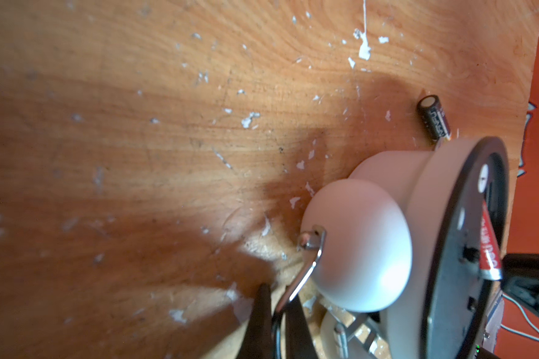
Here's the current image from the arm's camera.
To place a cup beside the red battery at (488, 253) on the side away from the white bell at (359, 247), should it go left or right of the red battery at (488, 253) in the image?
(a) right
(b) left
Answer: (a)
Which direction would be a mistaken instruction for sliding from the white bell at (359, 247) over to the red battery at (488, 253) in this image, right or left?
(a) left
(b) right
Answer: (a)
